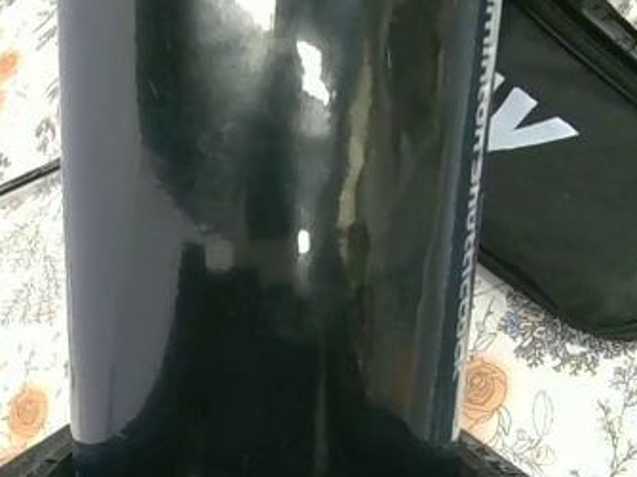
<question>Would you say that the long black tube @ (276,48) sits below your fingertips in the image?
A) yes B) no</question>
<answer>B) no</answer>
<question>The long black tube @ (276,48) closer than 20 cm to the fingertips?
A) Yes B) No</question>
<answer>A) Yes</answer>
